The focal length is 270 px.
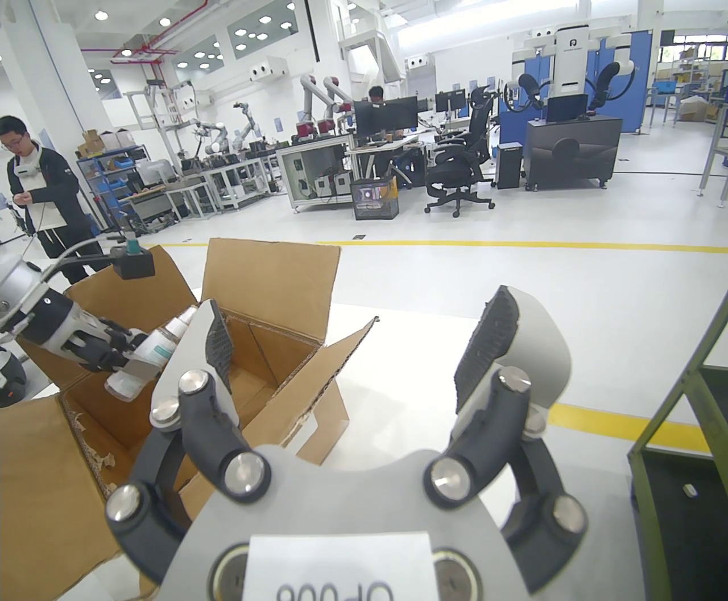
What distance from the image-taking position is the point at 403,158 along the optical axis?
3.753 m

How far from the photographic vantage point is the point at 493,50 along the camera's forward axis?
15.045 feet

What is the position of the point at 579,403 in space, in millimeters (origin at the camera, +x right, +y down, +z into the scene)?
(865, 415, 954)

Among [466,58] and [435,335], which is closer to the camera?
[435,335]

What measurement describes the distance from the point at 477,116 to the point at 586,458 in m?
3.110

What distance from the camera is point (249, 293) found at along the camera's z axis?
412 millimetres

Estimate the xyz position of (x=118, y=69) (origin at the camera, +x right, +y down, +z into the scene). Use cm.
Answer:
(-535.5, -522.4, 588.4)

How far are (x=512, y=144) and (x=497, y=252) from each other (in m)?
2.124

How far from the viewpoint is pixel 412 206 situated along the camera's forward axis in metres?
3.243

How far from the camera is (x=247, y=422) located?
448 mm

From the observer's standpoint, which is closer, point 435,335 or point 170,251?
point 435,335

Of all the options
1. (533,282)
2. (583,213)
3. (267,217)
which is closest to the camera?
(533,282)

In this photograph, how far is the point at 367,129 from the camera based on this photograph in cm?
307.8

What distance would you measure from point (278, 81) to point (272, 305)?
7.637 meters

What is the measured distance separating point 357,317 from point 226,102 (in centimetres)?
813.1

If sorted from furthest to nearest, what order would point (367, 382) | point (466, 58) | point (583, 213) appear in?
point (466, 58), point (583, 213), point (367, 382)

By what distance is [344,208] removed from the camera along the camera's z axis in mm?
3795

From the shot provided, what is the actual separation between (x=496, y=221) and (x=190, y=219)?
515.2cm

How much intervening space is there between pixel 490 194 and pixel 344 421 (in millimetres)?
3495

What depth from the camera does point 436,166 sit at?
281.1 centimetres

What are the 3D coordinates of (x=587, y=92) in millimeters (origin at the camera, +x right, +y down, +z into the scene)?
(2688, -2234, 2717)

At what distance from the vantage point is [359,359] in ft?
1.723

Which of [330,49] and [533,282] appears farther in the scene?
[330,49]
